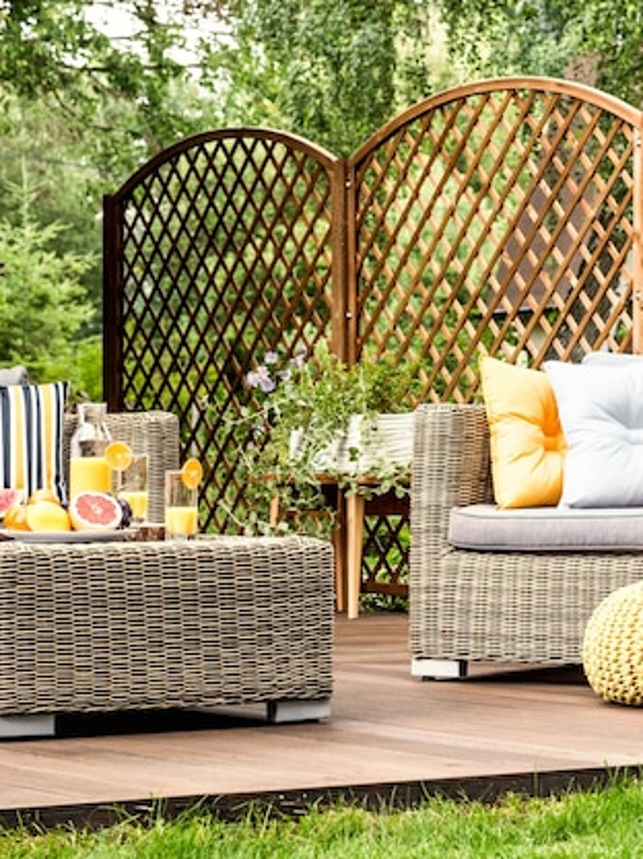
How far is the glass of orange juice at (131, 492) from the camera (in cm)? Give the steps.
Edges: (135, 453), (134, 522)
Actual span ≈ 13.1 cm
Apparent span = sqrt((135 - 134)^2 + (522 - 453)^2) = 69 px
Focal length ≈ 3270 px
Distance = focal length * actual span / apparent span = 3270 * 13.1 / 69 = 620.8 cm
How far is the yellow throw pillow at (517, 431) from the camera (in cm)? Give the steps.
Edges: (516, 364), (533, 508)
Actual span ≈ 33.5 cm
Apparent span = sqrt((533 - 516)^2 + (508 - 364)^2) = 145 px
Distance = focal length * actual span / apparent span = 3270 * 33.5 / 145 = 755.5 cm
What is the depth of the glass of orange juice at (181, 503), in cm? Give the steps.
Edges: (180, 469), (180, 537)
Actual span ≈ 12.7 cm
Apparent span = 537 - 469 = 68 px
Distance = focal length * actual span / apparent span = 3270 * 12.7 / 68 = 610.7 cm
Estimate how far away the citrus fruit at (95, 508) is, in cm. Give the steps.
Edges: (68, 511), (122, 511)
Actual span ≈ 9.9 cm
Apparent span = 122 - 68 = 54 px
Distance = focal length * actual span / apparent span = 3270 * 9.9 / 54 = 599.5 cm
